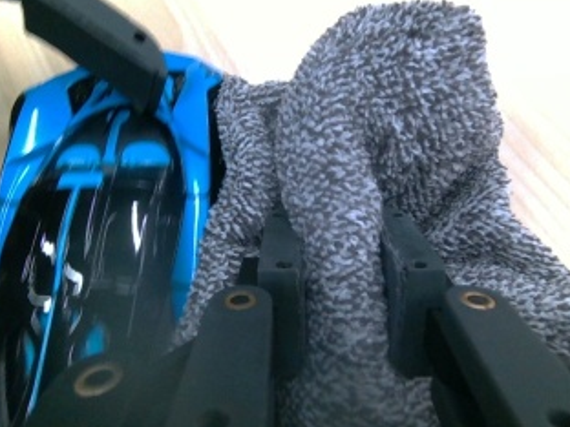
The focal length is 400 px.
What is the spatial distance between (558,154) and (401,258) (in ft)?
0.32

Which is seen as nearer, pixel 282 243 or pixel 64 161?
pixel 282 243

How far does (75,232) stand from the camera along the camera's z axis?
0.325 feet

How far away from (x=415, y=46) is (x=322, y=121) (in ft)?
0.08

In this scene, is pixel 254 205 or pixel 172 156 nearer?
pixel 254 205

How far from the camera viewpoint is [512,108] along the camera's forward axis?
0.14m

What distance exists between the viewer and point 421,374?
6.9cm

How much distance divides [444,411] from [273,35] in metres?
0.14

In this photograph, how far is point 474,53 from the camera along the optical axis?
0.08 m

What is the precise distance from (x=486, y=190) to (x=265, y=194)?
0.05 meters

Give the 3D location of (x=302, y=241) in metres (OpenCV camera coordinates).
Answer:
(0.004, 0.006, 0.078)

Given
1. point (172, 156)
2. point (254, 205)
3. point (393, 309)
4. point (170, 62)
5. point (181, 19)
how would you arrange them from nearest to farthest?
point (393, 309) < point (254, 205) < point (172, 156) < point (170, 62) < point (181, 19)

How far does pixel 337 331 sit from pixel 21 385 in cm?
7.2

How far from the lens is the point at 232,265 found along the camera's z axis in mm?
90

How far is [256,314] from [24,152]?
99mm

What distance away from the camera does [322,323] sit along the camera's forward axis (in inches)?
2.86

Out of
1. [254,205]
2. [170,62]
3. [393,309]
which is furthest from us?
[170,62]

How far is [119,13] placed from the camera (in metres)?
0.10

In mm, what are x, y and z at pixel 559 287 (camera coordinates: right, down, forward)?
(53, 14, 74)

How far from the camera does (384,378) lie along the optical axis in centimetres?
6.9

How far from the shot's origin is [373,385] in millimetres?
69

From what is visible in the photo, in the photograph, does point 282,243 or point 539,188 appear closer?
point 282,243

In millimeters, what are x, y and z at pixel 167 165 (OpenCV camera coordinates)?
(-33, -14, 113)
